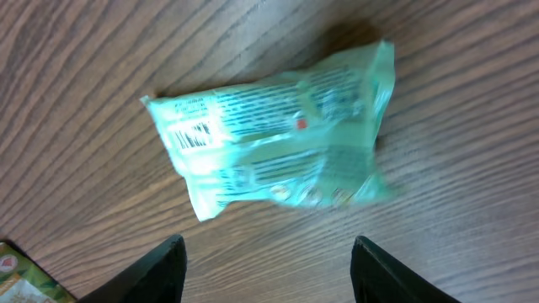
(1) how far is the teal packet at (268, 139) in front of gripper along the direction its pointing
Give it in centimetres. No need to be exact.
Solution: Approx. 6 cm.
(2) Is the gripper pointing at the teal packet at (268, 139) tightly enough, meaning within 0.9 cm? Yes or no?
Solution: No.
